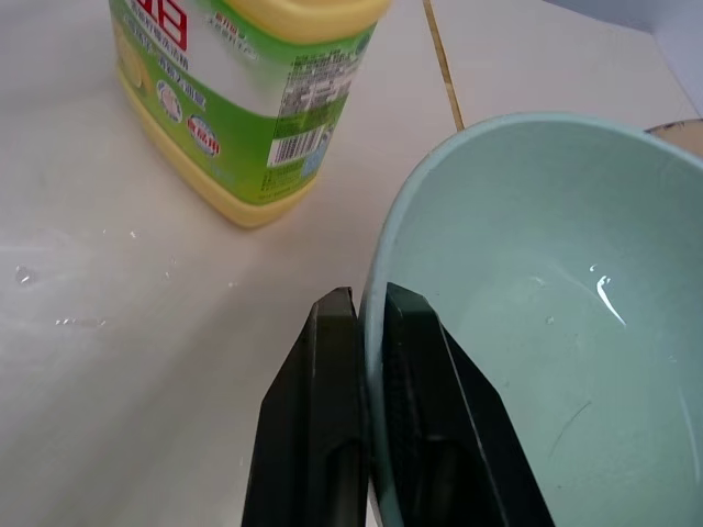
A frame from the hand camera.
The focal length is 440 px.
Q: How far do you reckon the bowl seen at 549,320 is from the point at 417,414 (centimetres)? No need to be exact. Spell it out.
A: Ten centimetres.
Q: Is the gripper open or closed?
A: Closed on an object
Q: Find the distance between the bowl seen at 549,320 and the camera. In centimetres, please. No need to be exact. Spell it out.
A: Fourteen centimetres.
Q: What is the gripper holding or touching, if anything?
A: The rim of a bowl
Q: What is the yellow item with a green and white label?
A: A plastic bottle
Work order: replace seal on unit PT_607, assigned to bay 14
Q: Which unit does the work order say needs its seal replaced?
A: PT_607
